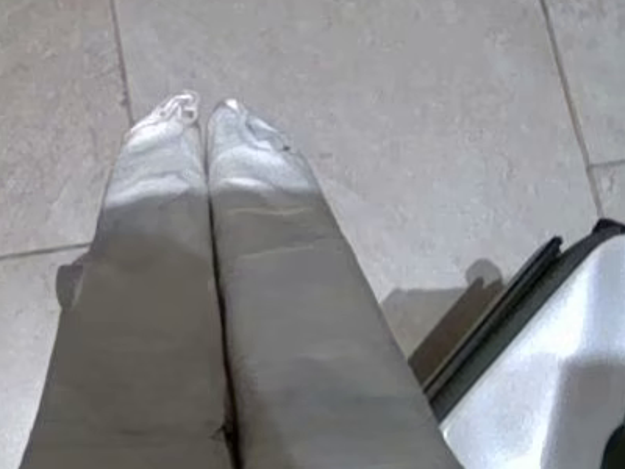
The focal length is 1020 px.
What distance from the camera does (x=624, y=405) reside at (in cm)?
53.6

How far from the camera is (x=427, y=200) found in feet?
2.700

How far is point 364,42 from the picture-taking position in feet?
2.765

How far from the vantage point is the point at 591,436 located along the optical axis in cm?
53.4

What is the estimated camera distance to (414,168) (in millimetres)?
827

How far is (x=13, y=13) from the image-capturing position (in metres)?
0.809

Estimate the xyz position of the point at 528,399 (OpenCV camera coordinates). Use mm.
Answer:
(103, 82, 541)

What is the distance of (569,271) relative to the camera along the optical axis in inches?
21.50

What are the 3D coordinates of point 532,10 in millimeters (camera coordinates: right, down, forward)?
(169, -182, 865)

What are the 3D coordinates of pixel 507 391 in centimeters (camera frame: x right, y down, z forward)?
(9.3, 7.9, 54.5)

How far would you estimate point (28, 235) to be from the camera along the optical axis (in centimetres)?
77.9

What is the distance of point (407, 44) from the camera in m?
0.847
